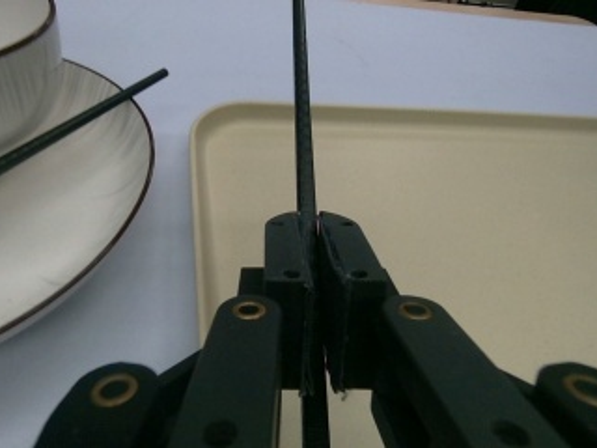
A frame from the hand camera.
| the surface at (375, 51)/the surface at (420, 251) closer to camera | the surface at (420, 251) |
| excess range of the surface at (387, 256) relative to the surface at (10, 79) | 63 millimetres |
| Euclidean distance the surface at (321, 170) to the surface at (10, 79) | 145 millimetres |
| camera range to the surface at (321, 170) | 222 millimetres |
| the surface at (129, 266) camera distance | 159 millimetres |
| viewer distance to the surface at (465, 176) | 245 millimetres |
